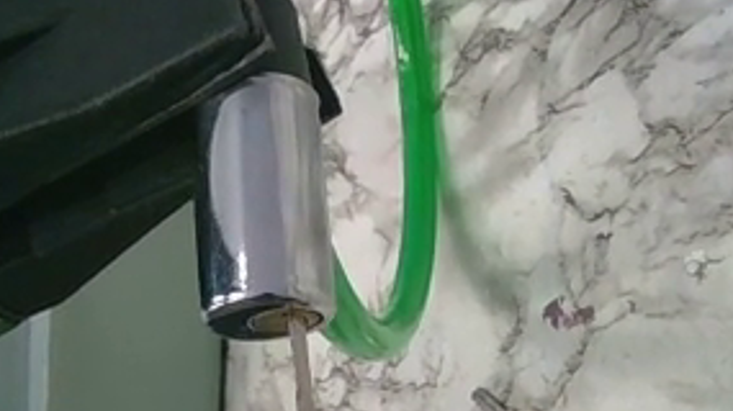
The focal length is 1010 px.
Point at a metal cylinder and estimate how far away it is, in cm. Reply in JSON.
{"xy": [261, 193], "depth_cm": 15.9}
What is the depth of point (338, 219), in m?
0.462
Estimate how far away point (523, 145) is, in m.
0.325
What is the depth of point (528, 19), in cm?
32.5
